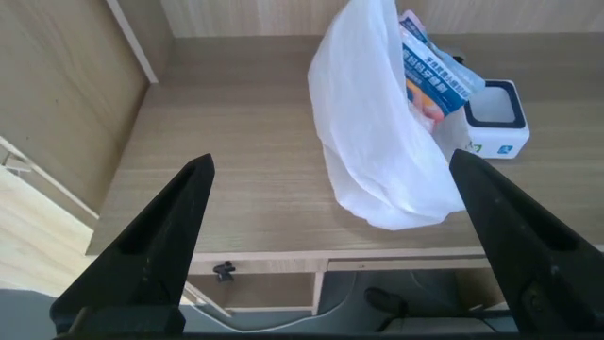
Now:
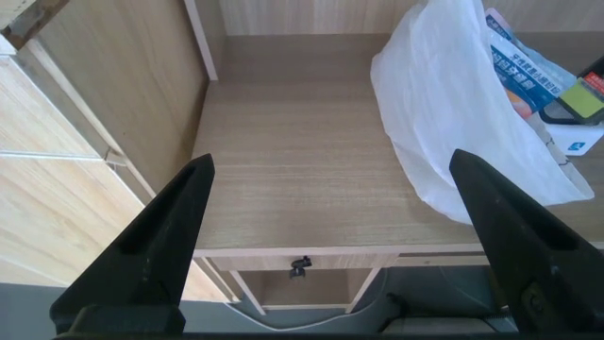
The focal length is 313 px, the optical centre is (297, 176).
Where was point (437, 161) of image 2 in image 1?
[353, 166]
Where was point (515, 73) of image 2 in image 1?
[430, 76]
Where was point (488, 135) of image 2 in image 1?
[392, 140]
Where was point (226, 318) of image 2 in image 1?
[196, 320]
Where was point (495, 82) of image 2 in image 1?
[396, 87]
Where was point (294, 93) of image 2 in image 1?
[233, 96]
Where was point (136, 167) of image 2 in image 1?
[46, 172]
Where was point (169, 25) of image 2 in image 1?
[92, 28]
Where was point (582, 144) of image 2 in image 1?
[510, 147]
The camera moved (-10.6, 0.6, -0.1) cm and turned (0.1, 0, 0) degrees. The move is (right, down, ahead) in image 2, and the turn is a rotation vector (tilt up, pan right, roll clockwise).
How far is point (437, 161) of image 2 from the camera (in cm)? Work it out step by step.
Match in image 1: (353, 166)
Lens distortion: small
With the camera's turn undone = (353, 166) rotated by (-0.1, 0, 0) degrees = (353, 167)
Parallax in x = 353 - 437 = -84 px
Pixels from centre = 353 - 297 = 56 px
Depth = (focal length * move right - pixels from centre * move ahead) / parallax = (313 * (-10.6) - 56 * (-0.1)) / (-84) = (-3317.8 - (-5.6)) / (-84) = -3312.2 / (-84) = 39.4 cm
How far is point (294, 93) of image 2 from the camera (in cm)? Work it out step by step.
Match in image 1: (233, 96)
Lens distortion: small
With the camera's turn undone = (233, 96) rotated by (-0.1, 0, 0) degrees = (233, 97)
Parallax in x = 233 - 294 = -61 px
Pixels from centre = 233 - 297 = -64 px
Depth = (focal length * move right - pixels from centre * move ahead) / parallax = (313 * (-10.6) - (-64) * (-0.1)) / (-61) = (-3317.8 - 6.4) / (-61) = -3324.2 / (-61) = 54.5 cm
